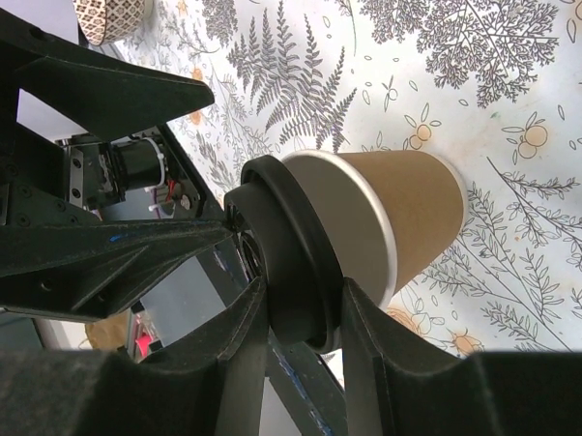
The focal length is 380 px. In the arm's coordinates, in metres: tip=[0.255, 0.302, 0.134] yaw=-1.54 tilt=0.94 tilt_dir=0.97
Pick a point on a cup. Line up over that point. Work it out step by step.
Cup: pixel (390, 208)
Going straight down, the gripper lands at: (457, 218)
Error right in the picture: about 0.010 m (measured parallel to the ground, though from here the point appears left of the landing spot)
Error up in the picture: about 0.026 m
Picture right, in the arm's axes = (cos(yaw), sin(yaw)) = (cos(-1.54), sin(-1.54)) = (0.031, -1.000)
Picture up, in the arm's axes = (-sin(yaw), cos(yaw)) = (1.000, 0.031)
Move = error right * picture right + error up * picture up = 0.010 * (0.031, -1.000) + 0.026 * (1.000, 0.031) = (0.026, -0.009) m
Goal = tip + move = (0.255, 0.302) + (0.026, -0.009) = (0.281, 0.293) m
Distance to move = sqrt(0.026^2 + (-0.009)^2) = 0.028 m
Lined up before the move (within 0.02 m)? 0.028 >= 0.02, so no
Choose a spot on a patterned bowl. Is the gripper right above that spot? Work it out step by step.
Patterned bowl: pixel (106, 21)
Going straight down, the gripper lands at: (457, 218)
Error right in the picture: about -0.361 m
Error up in the picture: about 0.137 m
Picture right, in the arm's axes = (cos(yaw), sin(yaw)) = (cos(-1.54), sin(-1.54)) = (0.031, -1.000)
Picture up, in the arm's axes = (-sin(yaw), cos(yaw)) = (1.000, 0.031)
Move = error right * picture right + error up * picture up = -0.361 * (0.031, -1.000) + 0.137 * (1.000, 0.031) = (0.126, 0.365) m
Goal = tip + move = (0.255, 0.302) + (0.126, 0.365) = (0.381, 0.667) m
Distance to move = sqrt(0.126^2 + 0.365^2) = 0.386 m
Lined up (within 0.02 m)? 0.386 >= 0.02, so no
